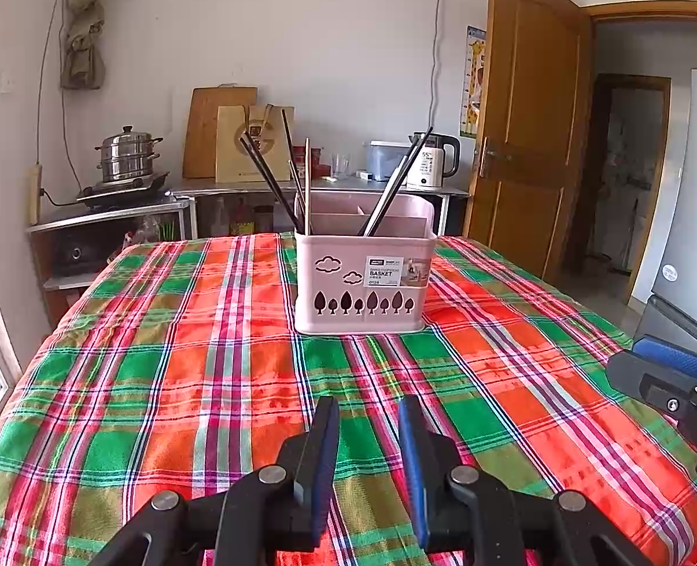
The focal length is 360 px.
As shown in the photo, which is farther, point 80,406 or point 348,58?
point 348,58

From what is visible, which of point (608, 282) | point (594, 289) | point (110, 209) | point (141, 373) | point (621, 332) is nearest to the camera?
point (141, 373)

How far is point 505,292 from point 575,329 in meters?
0.130

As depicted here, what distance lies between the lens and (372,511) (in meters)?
0.186

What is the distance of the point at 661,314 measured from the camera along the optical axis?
0.764 metres

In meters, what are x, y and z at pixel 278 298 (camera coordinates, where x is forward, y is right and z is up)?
(0.447, -0.089, -0.018)

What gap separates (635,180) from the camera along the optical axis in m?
2.809

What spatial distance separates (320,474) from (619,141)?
4073 mm

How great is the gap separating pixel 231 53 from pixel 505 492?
182.0 cm

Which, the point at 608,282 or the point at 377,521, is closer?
the point at 377,521

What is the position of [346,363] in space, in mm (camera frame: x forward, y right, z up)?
(333, -2, -76)

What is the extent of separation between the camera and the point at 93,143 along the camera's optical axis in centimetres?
129.7

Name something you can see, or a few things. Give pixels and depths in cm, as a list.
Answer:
- bright checked cloth (157, 373): 29.2 cm
- steel pot (128, 156): 114.4 cm
- pink basket (365, 286): 36.9 cm
- brown door (533, 124): 140.0 cm
- white kettle (431, 162): 132.7 cm

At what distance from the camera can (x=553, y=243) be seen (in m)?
1.769

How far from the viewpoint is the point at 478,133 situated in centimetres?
136.0

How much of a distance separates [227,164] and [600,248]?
11.770 feet

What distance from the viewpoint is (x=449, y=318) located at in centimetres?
41.8

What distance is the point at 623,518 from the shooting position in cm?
15.4
